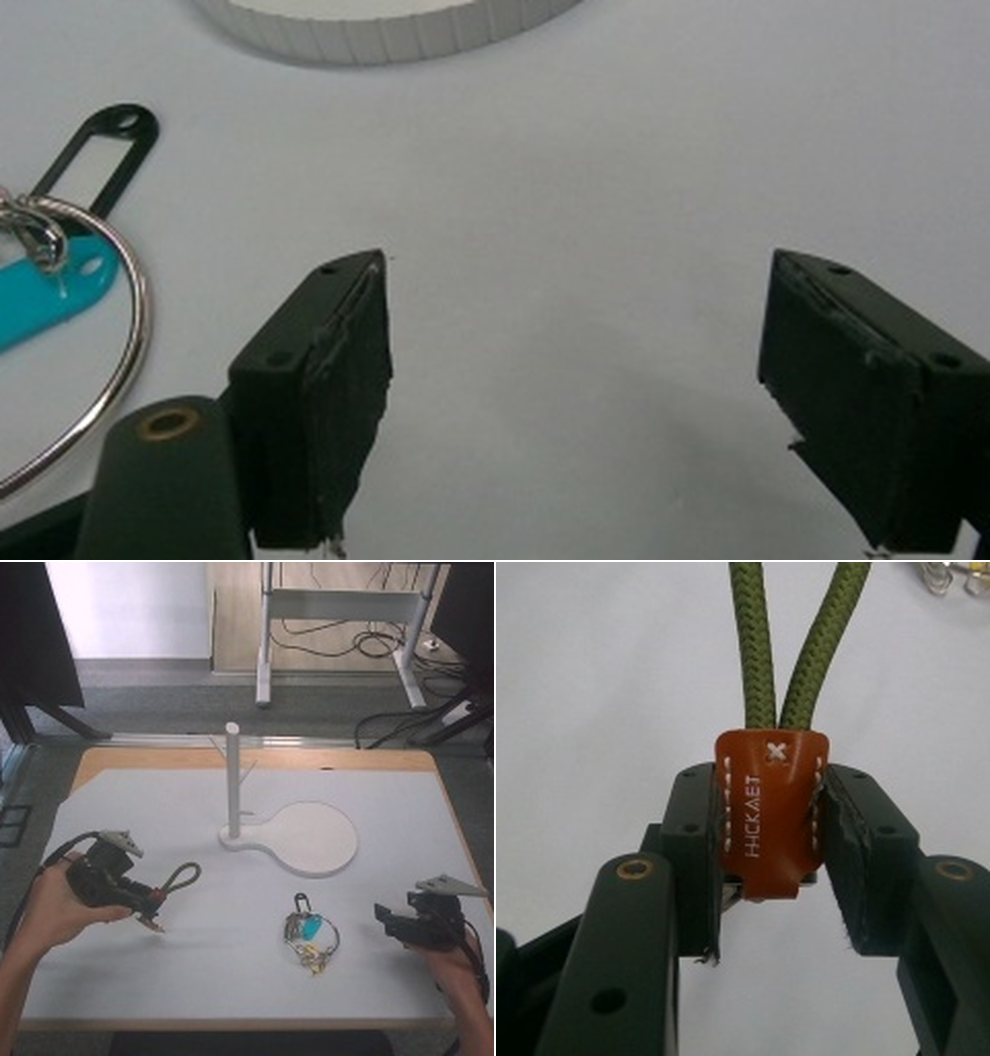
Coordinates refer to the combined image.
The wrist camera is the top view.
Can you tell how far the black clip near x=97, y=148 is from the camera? approx. 0.181 metres
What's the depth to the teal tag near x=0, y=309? approx. 0.154 metres
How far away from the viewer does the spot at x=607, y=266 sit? approx. 0.146 metres
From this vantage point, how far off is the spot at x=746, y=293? approx. 0.139 metres
